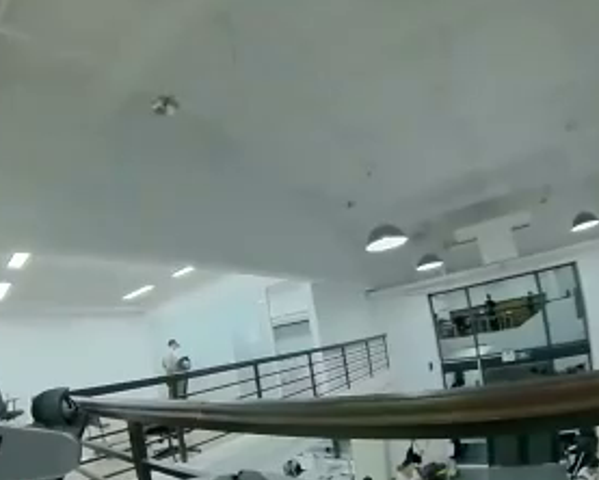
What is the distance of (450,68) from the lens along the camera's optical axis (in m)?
3.460

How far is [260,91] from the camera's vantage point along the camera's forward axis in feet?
10.564

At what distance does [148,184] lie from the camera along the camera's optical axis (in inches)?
119.27

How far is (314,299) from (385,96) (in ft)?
11.518

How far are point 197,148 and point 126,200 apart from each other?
1.136m

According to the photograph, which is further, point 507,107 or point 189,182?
point 507,107

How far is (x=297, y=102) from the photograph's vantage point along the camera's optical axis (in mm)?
3485

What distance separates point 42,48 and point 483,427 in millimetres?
3241

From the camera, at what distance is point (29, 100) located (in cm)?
220.0

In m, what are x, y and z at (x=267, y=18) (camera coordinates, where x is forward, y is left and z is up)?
(2.569, 0.208, 1.842)

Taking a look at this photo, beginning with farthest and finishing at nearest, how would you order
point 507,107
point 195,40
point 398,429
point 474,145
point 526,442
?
point 526,442
point 474,145
point 507,107
point 195,40
point 398,429

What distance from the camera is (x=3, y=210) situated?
1.844 meters

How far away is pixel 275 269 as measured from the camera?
4415 millimetres

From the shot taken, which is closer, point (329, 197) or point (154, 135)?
point (154, 135)

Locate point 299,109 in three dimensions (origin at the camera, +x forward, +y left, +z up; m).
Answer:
(3.565, -0.022, 1.412)

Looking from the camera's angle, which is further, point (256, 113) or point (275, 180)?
point (275, 180)

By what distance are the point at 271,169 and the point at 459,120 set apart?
8.342ft

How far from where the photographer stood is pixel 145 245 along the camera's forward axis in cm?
283.8

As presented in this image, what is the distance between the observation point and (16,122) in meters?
2.080

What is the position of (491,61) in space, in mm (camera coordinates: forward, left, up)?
(3391, -2132, 2026)

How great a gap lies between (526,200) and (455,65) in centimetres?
419.4

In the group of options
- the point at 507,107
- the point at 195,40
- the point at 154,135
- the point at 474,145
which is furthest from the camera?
the point at 474,145

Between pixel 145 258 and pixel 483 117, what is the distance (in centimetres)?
446.3
